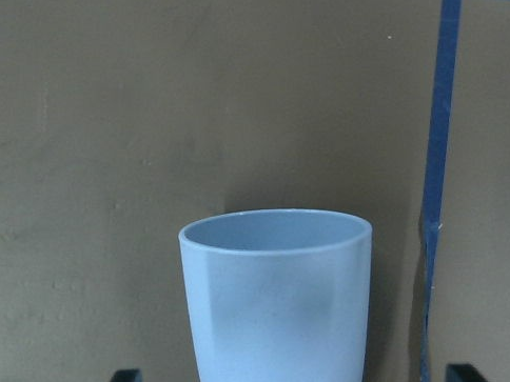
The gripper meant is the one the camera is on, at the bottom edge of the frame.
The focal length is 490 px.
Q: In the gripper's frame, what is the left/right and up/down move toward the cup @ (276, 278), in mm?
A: left by 4, up by 29
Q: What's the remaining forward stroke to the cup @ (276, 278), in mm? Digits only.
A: 14
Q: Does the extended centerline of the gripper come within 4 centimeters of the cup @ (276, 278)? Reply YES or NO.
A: YES
